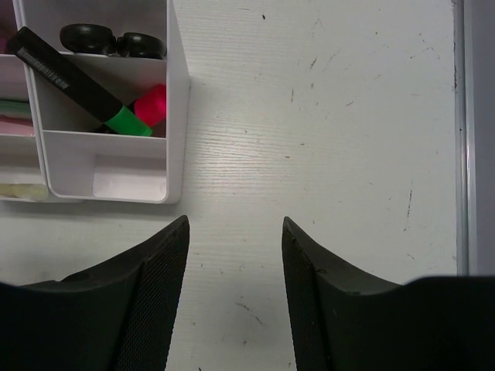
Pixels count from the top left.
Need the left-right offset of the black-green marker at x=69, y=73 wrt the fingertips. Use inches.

5 in left to line up with the black-green marker at x=69, y=73.

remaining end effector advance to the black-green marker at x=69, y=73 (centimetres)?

11 cm or so.

